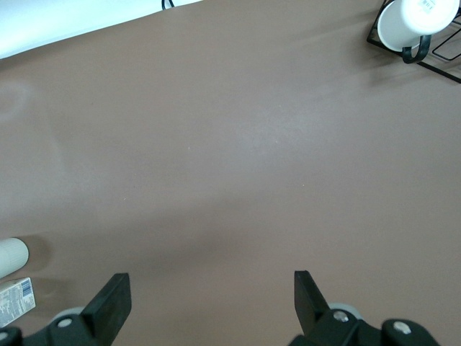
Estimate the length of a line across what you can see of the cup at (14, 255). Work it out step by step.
Physical span ≈ 7.3 cm
Edge pixels: (14, 238), (14, 272)
Apparent span = 272 - 238 = 34 px
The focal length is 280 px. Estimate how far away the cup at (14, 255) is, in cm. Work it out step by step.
Depth = focal length × physical span / apparent span = 280 × 7.3 / 34 = 60.1 cm
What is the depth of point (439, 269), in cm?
60.6
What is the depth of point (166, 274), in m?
0.635
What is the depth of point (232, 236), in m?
0.624
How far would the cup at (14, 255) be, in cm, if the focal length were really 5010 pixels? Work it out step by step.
Depth = focal length × physical span / apparent span = 5010 × 7.3 / 34 = 1075.7 cm
